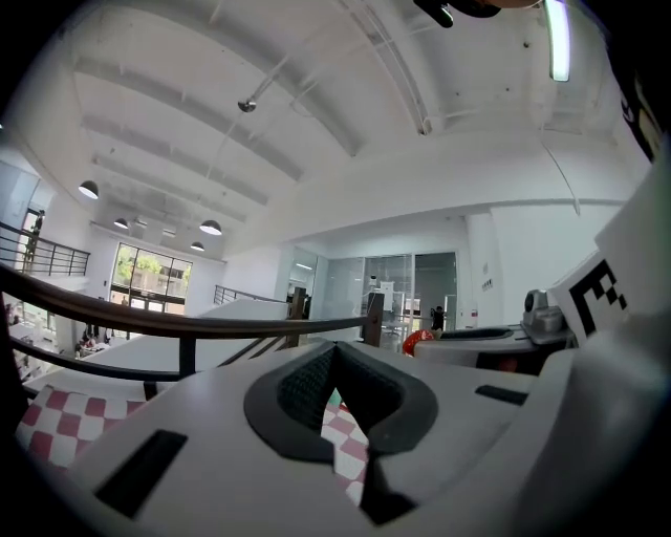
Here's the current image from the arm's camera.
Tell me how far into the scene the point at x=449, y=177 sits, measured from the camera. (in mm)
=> 1446 millimetres.
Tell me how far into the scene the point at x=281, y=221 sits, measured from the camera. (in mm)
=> 3286 millimetres.
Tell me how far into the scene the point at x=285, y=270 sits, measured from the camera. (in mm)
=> 3529 millimetres.
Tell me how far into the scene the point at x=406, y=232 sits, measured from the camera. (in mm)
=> 3461 millimetres.
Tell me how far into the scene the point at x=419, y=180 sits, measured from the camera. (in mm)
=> 1651 millimetres.
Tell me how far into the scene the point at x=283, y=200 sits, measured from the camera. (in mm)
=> 3527 millimetres.
